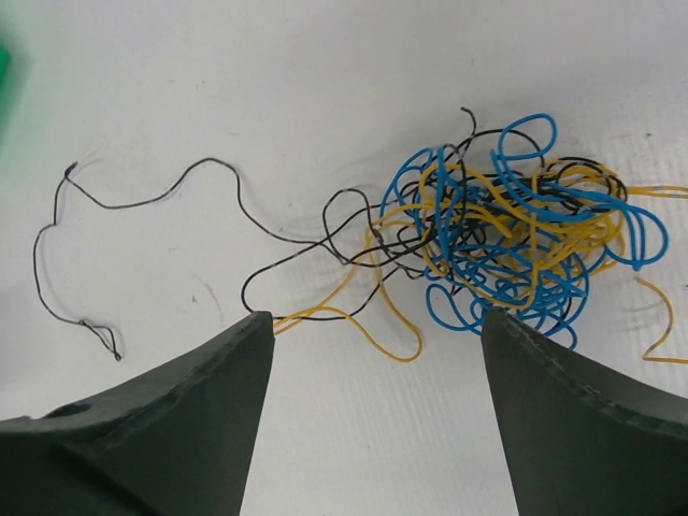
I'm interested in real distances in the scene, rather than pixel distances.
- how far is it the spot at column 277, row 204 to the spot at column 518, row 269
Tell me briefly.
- 146 mm or so.
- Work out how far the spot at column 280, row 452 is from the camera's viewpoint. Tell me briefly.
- Estimated at 314 mm.
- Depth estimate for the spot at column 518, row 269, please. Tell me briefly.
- It's 208 mm away.
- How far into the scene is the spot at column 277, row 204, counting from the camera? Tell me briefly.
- Around 283 mm.
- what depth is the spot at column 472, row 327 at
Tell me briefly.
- Estimated at 243 mm.
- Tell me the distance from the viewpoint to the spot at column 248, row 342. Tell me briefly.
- It's 126 mm away.
